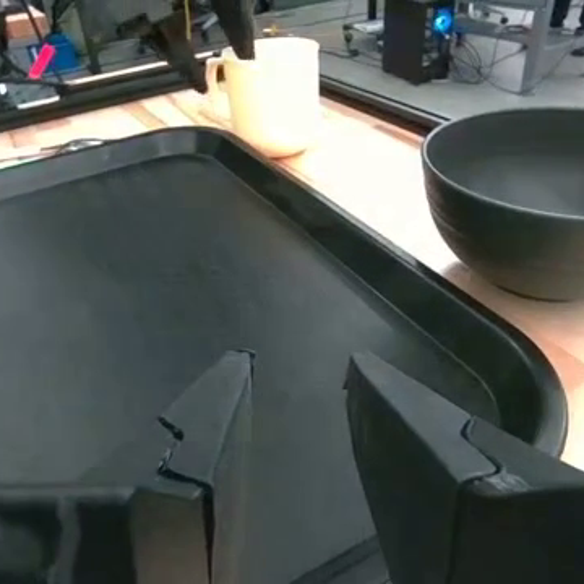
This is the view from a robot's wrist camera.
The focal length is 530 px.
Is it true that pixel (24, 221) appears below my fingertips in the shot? No.
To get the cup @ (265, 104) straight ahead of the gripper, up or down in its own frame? Up.
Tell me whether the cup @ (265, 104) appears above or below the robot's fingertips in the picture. Above.
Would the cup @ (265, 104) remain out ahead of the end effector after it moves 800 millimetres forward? No.
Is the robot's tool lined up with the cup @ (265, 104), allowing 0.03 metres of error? No.
